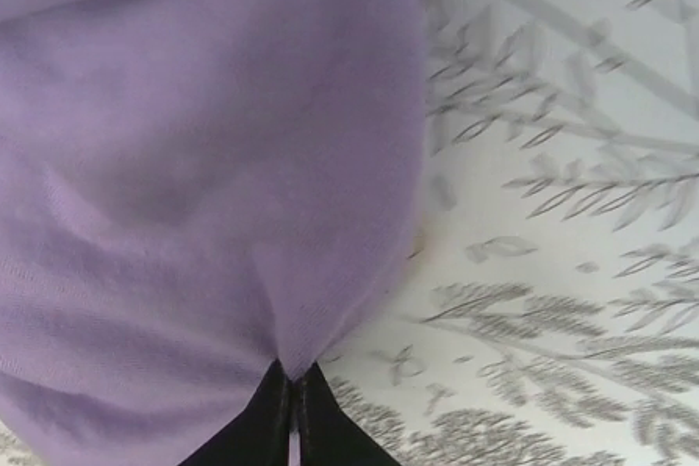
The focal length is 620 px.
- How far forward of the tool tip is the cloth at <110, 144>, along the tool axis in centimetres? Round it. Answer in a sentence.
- The forward offset of the cloth at <110, 144> from the gripper's fingertips along the gripper's axis is 1cm.
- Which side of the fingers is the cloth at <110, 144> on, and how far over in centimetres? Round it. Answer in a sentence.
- Lining my fingers up with the cloth at <110, 144> takes a sideways move of 3cm to the left.
